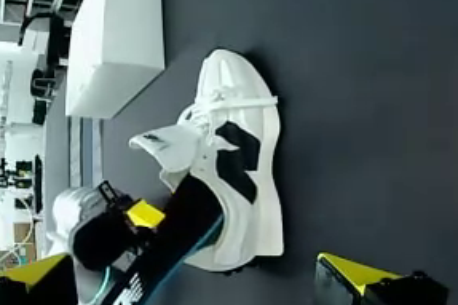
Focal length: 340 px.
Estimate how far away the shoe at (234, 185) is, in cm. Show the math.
Actual span ≈ 20.7 cm
Edges: (194, 104), (269, 256)
Apparent span = √((269 − 194)² + (256 − 104)²) = 169 px
Depth = focal length × actual span / apparent span = 340 × 20.7 / 169 = 41.6 cm
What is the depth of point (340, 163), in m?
0.33
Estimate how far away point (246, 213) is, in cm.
36.7
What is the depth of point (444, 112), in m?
0.23
